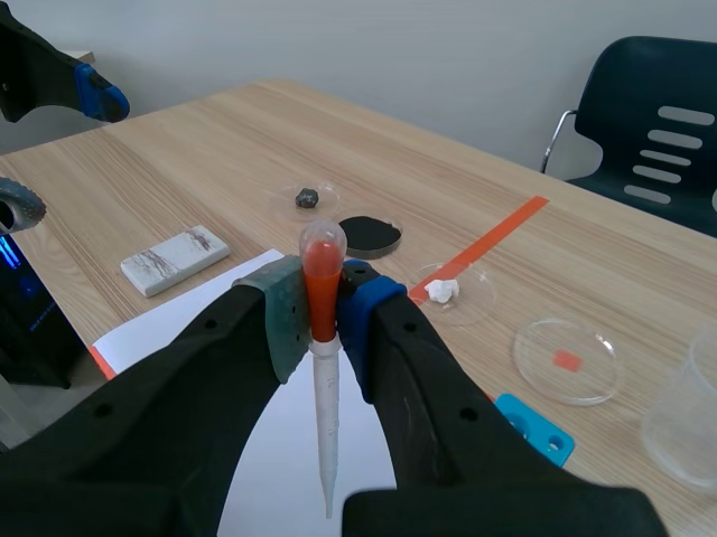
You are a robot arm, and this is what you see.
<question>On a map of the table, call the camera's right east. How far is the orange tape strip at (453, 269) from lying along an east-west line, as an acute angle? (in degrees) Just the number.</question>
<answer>44</answer>
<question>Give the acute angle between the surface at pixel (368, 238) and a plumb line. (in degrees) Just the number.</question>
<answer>88</answer>
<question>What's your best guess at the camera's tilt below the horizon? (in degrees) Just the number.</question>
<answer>41</answer>
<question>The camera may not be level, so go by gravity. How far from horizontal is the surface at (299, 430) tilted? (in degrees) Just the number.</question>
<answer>0</answer>
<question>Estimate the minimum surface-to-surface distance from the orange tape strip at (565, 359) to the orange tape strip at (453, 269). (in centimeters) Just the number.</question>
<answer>12.9</answer>
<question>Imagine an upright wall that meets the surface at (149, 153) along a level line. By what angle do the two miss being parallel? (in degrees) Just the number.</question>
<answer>90</answer>
